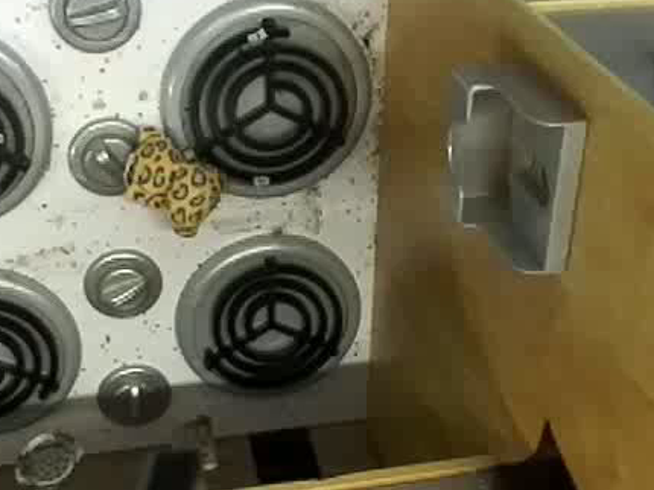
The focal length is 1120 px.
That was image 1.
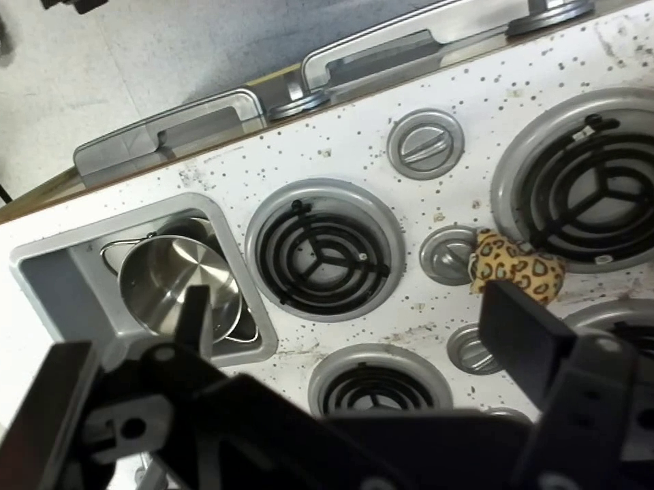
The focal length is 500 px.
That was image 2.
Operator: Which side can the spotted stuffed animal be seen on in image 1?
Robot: Left
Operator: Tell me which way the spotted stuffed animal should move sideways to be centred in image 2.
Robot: Left
